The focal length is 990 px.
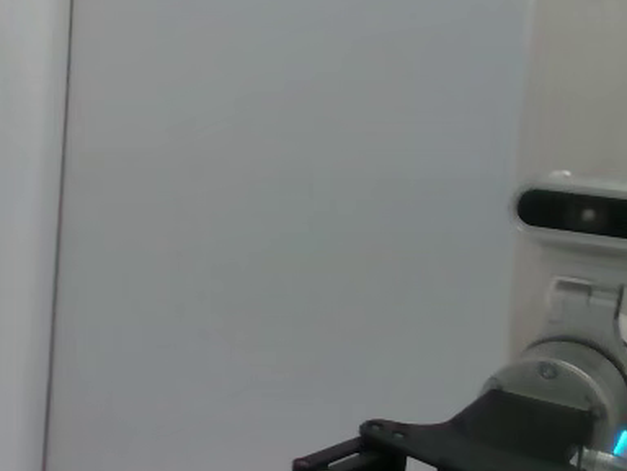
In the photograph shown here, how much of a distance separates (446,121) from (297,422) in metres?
0.261

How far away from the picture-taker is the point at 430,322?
767mm

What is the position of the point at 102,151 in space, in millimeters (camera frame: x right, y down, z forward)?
(-175, -70, 815)

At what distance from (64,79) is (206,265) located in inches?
7.76

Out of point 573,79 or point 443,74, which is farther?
point 573,79

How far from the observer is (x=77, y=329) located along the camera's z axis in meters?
0.814

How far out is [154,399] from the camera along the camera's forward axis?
2.646 feet

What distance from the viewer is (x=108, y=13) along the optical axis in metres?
0.815

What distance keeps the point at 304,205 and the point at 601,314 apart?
29.9 cm

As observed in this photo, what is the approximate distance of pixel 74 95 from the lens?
2.689 feet

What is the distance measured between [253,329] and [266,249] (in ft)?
0.214

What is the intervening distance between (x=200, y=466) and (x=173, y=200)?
218mm

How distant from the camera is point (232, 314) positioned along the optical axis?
796 mm

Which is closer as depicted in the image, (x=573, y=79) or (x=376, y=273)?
(x=376, y=273)

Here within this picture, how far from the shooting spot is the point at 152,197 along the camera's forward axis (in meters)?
0.808

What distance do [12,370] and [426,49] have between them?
1.326ft

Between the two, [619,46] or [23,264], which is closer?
[23,264]

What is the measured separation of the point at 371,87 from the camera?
77.7cm

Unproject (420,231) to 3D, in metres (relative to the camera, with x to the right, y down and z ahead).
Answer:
(0.082, -0.003, 0.769)

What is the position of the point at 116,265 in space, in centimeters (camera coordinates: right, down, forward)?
(-16.2, 2.5, 81.1)

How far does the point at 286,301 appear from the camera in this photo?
78.9 cm
